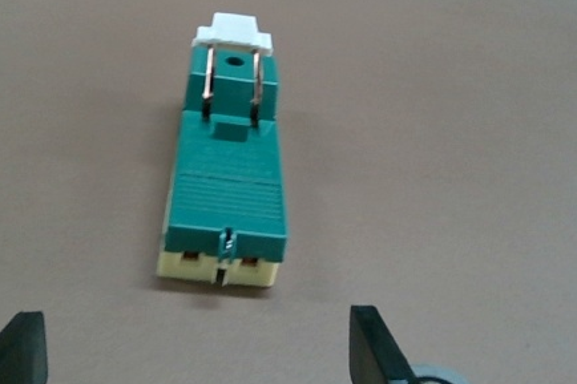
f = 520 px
wrist-cam TCP alignment to the load switch (centimetres; use signs: + is right and up) = [+0.8, +4.3]
lens-to-load switch distance (centimetres) = 20.0
